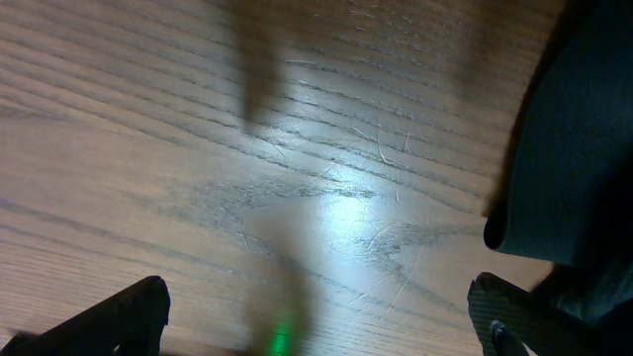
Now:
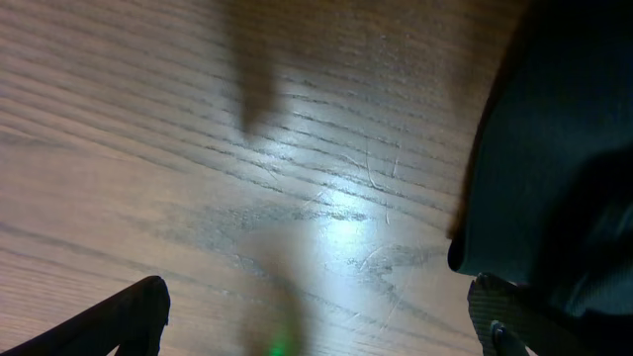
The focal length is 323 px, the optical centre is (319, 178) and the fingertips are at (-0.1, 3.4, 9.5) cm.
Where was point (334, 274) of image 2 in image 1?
[341, 253]
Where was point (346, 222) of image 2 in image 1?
[354, 200]
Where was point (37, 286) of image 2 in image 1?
[40, 264]
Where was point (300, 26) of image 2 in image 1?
out of view
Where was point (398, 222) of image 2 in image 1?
[407, 200]
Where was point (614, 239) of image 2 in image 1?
out of view
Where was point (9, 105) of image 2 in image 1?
[4, 75]
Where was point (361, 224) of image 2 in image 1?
[369, 202]
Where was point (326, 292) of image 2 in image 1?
[332, 271]
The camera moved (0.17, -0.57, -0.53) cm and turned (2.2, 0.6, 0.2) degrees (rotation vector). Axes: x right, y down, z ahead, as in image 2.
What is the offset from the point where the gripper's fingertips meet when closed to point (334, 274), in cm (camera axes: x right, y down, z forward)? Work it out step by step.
Match in image 1: (341, 253)
Lens distortion: small
Without the rotation = (341, 253) rotated by (-2.2, -0.6, -0.2) degrees = (338, 266)
Shift in y = 266 - 274 = -8 px, too small to triangulate
Depth by eye ≈ 17.6 cm
Right of the camera = (x - centre x) * depth / focal length = (334 - 319) * 17.6 / 323 = 0.8 cm
Down from the camera = (y - centre y) * depth / focal length = (274 - 178) * 17.6 / 323 = 5.2 cm
Offset = (right, down, depth) - fingertips = (0.8, 5.2, 17.6) - (-0.1, 3.4, 9.5) = (0.9, 1.8, 8.1) cm
Between the fingers? no
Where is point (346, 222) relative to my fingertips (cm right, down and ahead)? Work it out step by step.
Match in image 1: (354, 200)
Lens distortion: small
Without the rotation = (354, 200) rotated by (-2.2, -0.6, -0.2) degrees = (351, 212)
Shift in y = 212 - 222 = -10 px
Pixels from centre = 212 - 178 = 34 px
Depth = (focal length * move down - pixels from centre * move ahead) / shift = (323 * (-0.57) - 34 * (-0.53)) / (-10) = (-184.11 - (-18.02)) / (-10) = -166.09 / (-10) = 16.6 cm
Right of the camera = (x - centre x) * depth / focal length = (346 - 319) * 16.6 / 323 = 1.4 cm
Down from the camera = (y - centre y) * depth / focal length = (222 - 178) * 16.6 / 323 = 2.3 cm
Offset = (right, down, depth) - fingertips = (1.4, 2.3, 16.6) - (-0.1, 3.4, 9.5) = (1.5, -1.1, 7.1) cm
Between the fingers? no
